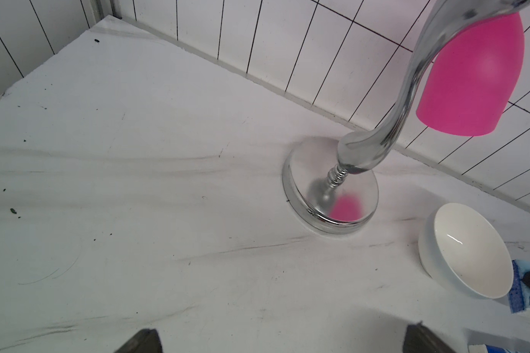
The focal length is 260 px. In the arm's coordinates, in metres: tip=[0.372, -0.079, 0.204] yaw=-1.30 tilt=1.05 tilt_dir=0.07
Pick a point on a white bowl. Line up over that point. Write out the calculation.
White bowl: at (462, 250)
Spot straight below the gripper: (209, 349)
Offset right in the picture ≈ 0.348 m
Offset up in the picture ≈ 0.117 m
Picture right, in the arm's axes = (cos(yaw), sin(yaw)) = (cos(-1.30), sin(-1.30)) = (0.267, -0.964)
Picture up, in the arm's axes = (-sin(yaw), cos(yaw)) = (0.964, 0.267)
Move = offset right × picture right + offset up × picture up = 0.348 × (0.267, -0.964) + 0.117 × (0.964, 0.267) = (0.206, -0.304) m
Goal = tip + move = (0.372, -0.079) + (0.206, -0.304) = (0.578, -0.383) m
Length of the move = √(0.206² + (-0.304)²) = 0.367 m
Lined up before the move (within 0.02 m)? 0.367 ≥ 0.02, so no
